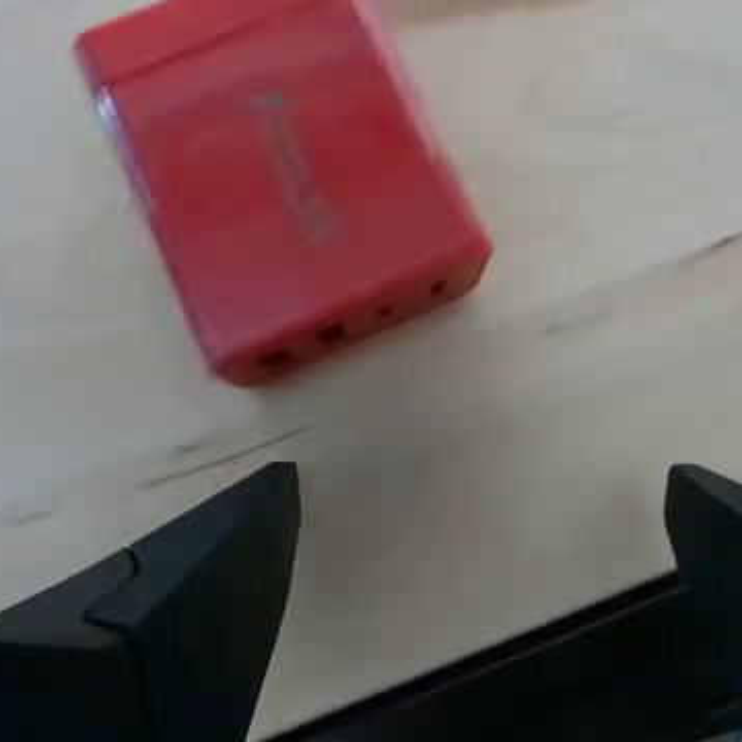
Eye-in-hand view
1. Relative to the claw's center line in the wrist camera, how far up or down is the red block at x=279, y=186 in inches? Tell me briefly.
1.9 inches up in the tool frame.
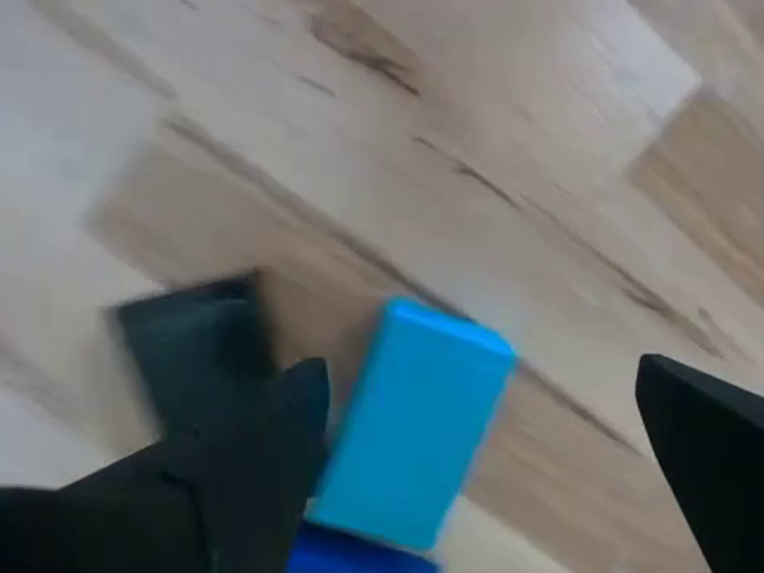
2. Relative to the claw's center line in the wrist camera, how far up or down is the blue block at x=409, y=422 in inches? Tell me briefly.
0.9 inches down in the tool frame.
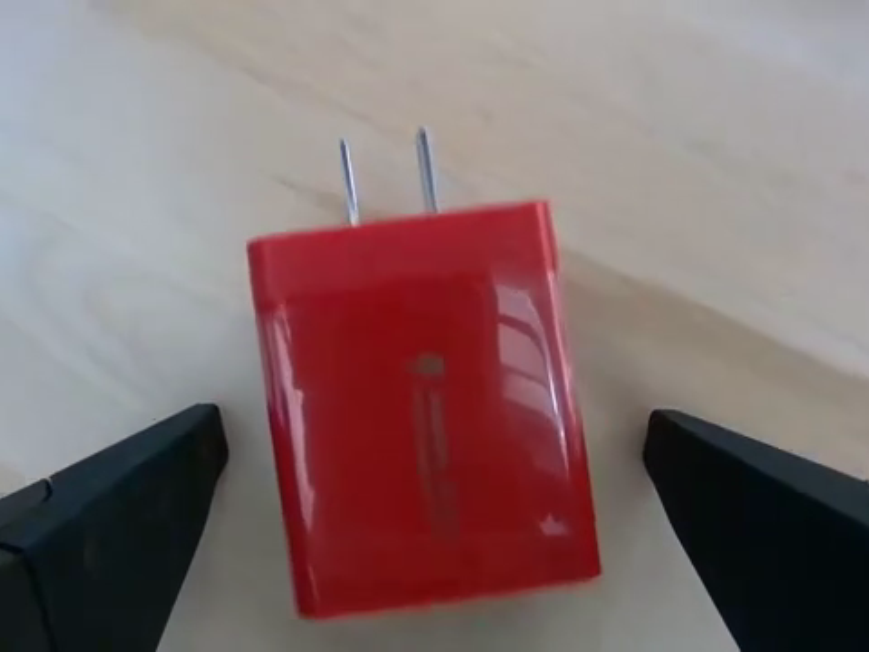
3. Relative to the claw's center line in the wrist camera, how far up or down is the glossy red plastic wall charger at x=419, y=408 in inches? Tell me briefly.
0.8 inches up in the tool frame.
